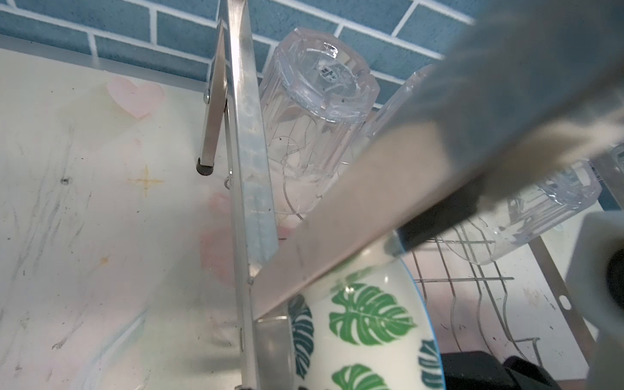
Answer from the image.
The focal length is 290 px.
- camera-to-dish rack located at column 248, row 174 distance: 3.7 inches
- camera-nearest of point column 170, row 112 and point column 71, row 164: point column 71, row 164
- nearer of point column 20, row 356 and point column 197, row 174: point column 20, row 356
